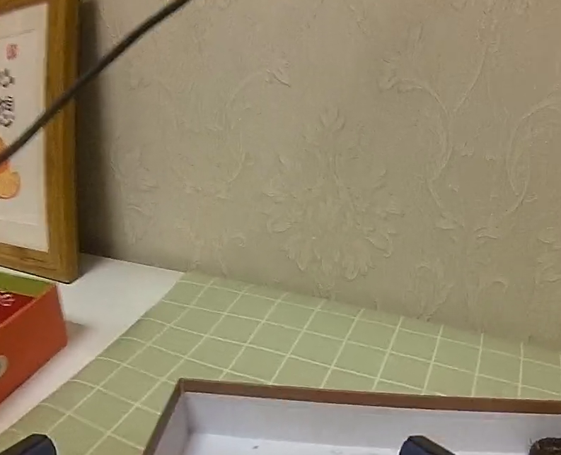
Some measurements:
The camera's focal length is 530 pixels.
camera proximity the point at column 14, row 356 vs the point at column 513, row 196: the point at column 14, row 356
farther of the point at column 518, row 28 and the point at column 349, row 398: the point at column 518, row 28
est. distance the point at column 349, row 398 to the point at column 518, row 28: 32.4cm
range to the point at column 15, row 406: 34.9cm
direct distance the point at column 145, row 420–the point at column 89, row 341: 12.6cm
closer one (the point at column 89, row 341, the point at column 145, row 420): the point at column 145, row 420
